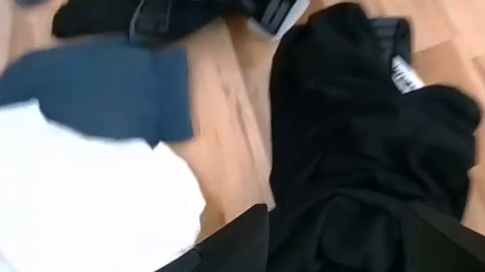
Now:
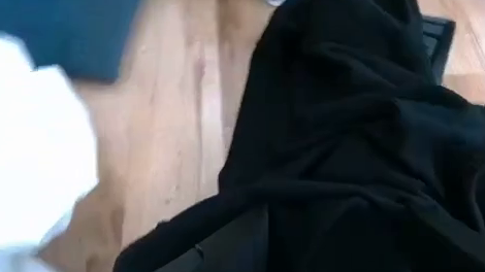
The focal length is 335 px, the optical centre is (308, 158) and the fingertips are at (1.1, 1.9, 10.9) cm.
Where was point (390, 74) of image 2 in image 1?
[355, 90]
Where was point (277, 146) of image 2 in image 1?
[296, 158]
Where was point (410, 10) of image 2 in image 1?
[361, 32]
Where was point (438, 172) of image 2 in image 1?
[388, 155]
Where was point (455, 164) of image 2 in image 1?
[399, 149]
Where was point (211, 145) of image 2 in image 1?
[259, 159]
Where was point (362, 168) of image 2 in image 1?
[344, 166]
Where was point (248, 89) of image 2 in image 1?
[273, 119]
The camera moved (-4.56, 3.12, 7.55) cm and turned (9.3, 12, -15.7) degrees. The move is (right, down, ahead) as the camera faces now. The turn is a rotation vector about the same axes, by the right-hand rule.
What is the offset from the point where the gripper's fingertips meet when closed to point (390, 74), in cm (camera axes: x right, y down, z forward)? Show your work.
Same point in image 1: (355, 90)
Lens distortion: small
With the camera's turn undone = (355, 90) rotated by (-9.3, -12, 15.7) degrees = (294, 151)
Parallax in x = 294 - 390 = -96 px
Pixels from centre = 294 - 308 = -14 px
Depth = (focal length * move right - pixels from centre * move ahead) / parallax = (335 * (-4.56) - (-14) * 7.55) / (-96) = (-1527.6 - (-105.7)) / (-96) = -1421.9 / (-96) = 14.8 cm
Right of the camera = (x - centre x) * depth / focal length = (390 - 308) * 14.8 / 335 = 3.6 cm
Down from the camera = (y - centre y) * depth / focal length = (74 - 158) * 14.8 / 335 = -3.7 cm
From the fingertips = (right, down, depth) - fingertips = (3.6, -3.7, 14.8) - (1.1, 1.9, 10.9) = (2.5, -5.6, 3.9) cm
Between the fingers? no
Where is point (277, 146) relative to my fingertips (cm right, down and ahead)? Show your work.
Same point in image 1: (296, 158)
Lens distortion: small
With the camera's turn undone = (296, 158) rotated by (-9.3, -12, 15.7) degrees = (217, 200)
Parallax in x = 217 - 277 = -60 px
Pixels from centre = 217 - 308 = -91 px
Depth = (focal length * move right - pixels from centre * move ahead) / parallax = (335 * (-4.56) - (-91) * 7.55) / (-60) = (-1527.6 - (-687.05)) / (-60) = -840.55 / (-60) = 14.0 cm
Right of the camera = (x - centre x) * depth / focal length = (277 - 308) * 14.0 / 335 = -1.3 cm
Down from the camera = (y - centre y) * depth / focal length = (146 - 158) * 14.0 / 335 = -0.5 cm
From the fingertips = (right, down, depth) - fingertips = (-1.3, -0.5, 14.0) - (1.1, 1.9, 10.9) = (-2.4, -2.4, 3.1) cm
Between the fingers? no
